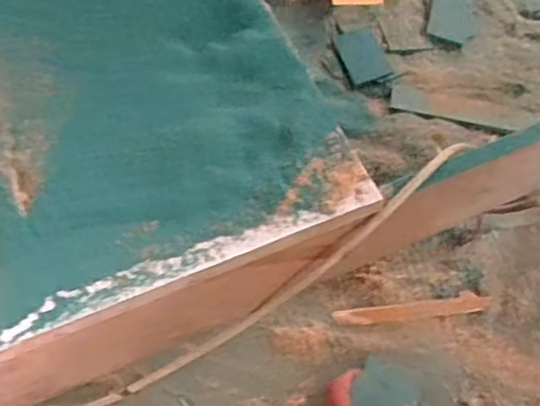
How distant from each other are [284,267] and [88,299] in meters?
0.151

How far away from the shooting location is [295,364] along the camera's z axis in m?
0.637

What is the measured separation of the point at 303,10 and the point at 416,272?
33.4 cm

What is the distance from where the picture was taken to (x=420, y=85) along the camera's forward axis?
2.582 ft

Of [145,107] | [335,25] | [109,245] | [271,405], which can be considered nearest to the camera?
[109,245]

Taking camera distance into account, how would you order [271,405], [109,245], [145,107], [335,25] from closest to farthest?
[109,245]
[145,107]
[271,405]
[335,25]

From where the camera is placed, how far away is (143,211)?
484 mm

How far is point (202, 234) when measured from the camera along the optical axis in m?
0.474

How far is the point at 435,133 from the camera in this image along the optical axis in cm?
71.3

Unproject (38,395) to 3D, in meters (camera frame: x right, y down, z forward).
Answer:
(-0.167, 0.139, 0.512)

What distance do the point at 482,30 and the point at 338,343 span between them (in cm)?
46.0

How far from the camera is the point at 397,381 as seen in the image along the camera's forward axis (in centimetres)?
61.4

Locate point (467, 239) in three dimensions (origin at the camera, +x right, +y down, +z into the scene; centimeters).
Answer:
(20.2, 3.7, 68.6)

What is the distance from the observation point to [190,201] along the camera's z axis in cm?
48.7

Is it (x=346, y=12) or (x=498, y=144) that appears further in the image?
(x=346, y=12)

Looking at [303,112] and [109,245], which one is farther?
[303,112]

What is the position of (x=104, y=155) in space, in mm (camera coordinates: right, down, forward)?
(-121, -35, 503)

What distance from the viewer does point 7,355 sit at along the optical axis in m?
0.443

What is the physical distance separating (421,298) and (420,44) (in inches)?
13.32

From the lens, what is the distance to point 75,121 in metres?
0.516

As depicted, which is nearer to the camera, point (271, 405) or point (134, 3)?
point (134, 3)

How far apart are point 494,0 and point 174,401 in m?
0.631

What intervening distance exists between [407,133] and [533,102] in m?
0.180
